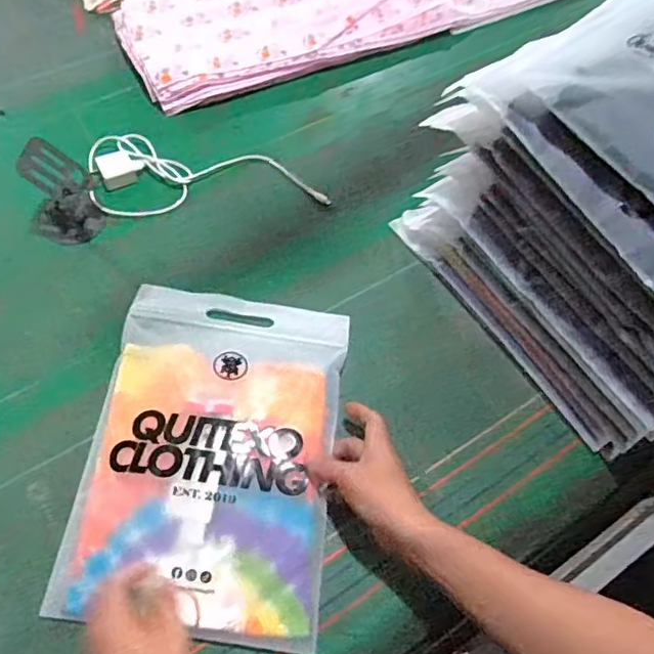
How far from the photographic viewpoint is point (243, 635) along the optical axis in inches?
19.42

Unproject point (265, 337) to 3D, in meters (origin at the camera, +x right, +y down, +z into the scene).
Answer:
(-0.070, 0.012, 0.645)

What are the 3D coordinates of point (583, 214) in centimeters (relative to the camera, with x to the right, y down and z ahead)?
(21.7, -9.4, 51.6)

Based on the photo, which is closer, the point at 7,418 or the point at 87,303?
the point at 7,418

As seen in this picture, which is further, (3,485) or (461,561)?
(3,485)

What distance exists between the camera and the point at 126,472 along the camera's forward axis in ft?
1.803

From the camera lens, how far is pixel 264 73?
84.4 cm

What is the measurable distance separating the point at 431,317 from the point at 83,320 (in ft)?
1.341

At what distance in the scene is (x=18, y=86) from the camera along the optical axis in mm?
853

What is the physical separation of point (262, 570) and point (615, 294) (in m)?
0.402

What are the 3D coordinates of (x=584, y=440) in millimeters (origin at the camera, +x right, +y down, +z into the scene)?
(276, 124, 636)

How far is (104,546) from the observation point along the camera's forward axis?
0.521 metres

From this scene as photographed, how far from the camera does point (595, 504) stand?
60.8cm

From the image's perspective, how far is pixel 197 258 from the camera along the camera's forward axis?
710mm

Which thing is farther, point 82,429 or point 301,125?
point 301,125

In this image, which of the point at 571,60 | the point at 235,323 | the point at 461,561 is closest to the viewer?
the point at 461,561

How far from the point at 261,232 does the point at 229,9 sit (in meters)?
0.409

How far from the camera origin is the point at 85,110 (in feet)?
2.740

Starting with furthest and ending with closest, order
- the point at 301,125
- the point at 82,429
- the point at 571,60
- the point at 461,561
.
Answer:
1. the point at 301,125
2. the point at 82,429
3. the point at 571,60
4. the point at 461,561

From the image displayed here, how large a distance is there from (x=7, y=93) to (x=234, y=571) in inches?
29.84

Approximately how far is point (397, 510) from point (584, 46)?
1.386ft

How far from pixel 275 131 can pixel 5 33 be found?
0.470m

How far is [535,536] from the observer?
2.000 feet
